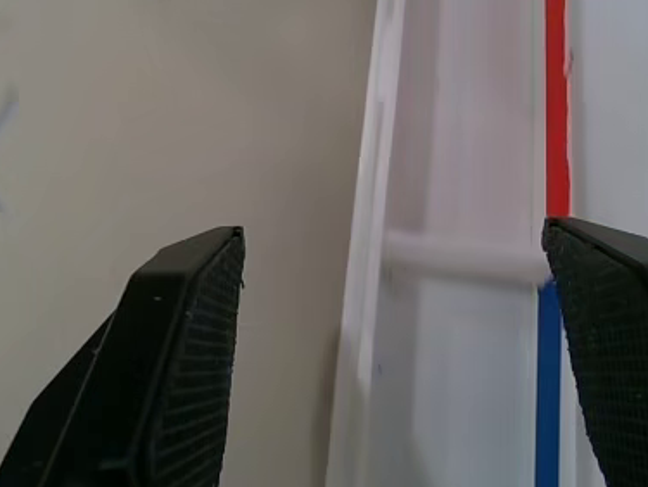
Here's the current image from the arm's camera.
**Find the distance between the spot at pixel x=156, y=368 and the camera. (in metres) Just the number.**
0.067

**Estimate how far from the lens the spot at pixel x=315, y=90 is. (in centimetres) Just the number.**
15.5

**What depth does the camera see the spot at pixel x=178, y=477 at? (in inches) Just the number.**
2.7

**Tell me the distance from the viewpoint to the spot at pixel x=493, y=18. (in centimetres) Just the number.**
16.9

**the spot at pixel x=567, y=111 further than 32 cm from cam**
no

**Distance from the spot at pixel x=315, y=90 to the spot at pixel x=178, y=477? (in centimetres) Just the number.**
10.5

